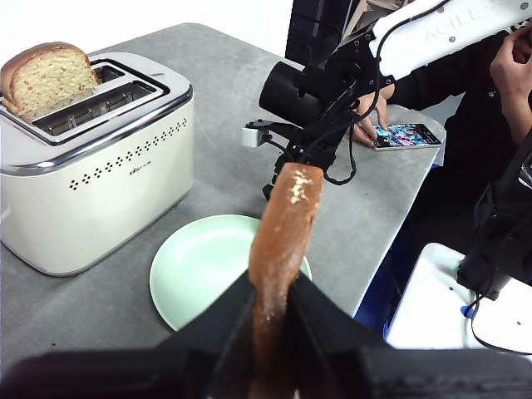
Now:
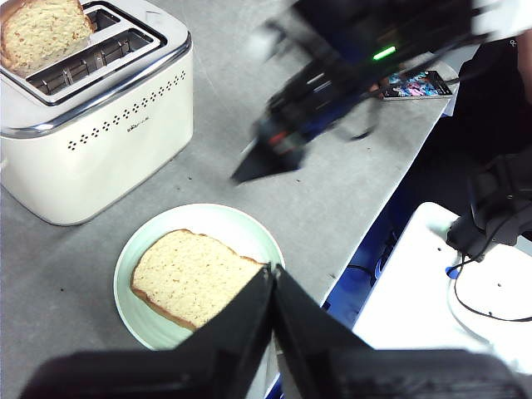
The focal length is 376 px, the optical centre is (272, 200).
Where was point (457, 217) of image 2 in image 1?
[464, 256]
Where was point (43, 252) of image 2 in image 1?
[35, 305]
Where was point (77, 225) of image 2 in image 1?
[72, 276]
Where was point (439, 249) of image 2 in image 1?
[451, 288]
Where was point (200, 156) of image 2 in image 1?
[200, 205]
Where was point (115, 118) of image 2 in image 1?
[118, 159]
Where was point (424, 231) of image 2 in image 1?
[433, 271]
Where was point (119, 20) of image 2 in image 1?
[123, 74]
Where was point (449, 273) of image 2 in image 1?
[465, 314]
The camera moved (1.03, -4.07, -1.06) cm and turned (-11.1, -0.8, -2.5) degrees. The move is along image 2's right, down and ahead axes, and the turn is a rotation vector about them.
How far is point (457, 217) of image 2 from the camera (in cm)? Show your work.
Same point in image 1: (464, 256)
Lens distortion: small
Without the rotation = (464, 256) rotated by (11.1, 0.8, 2.5) degrees = (467, 191)
Shift in y = 191 - 217 = -26 px
Pixels from centre = 191 - 200 = -9 px
Depth = (focal length * move down - pixels from centre * move ahead) / shift = (376 * (-4.07) - (-9) * (-1.06)) / (-26) = (-1530.32 - 9.54) / (-26) = -1539.86 / (-26) = 59.2 cm
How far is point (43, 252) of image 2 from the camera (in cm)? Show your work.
Same point in image 1: (35, 305)
Lens distortion: small
Without the rotation = (35, 305) rotated by (11.1, 0.8, 2.5) degrees = (47, 219)
Shift in y = 219 - 252 = -33 px
Pixels from centre = 219 - 200 = 19 px
Depth = (focal length * move down - pixels from centre * move ahead) / shift = (376 * (-4.07) - 19 * (-1.06)) / (-33) = (-1530.32 - (-20.14)) / (-33) = -1510.18 / (-33) = 45.8 cm
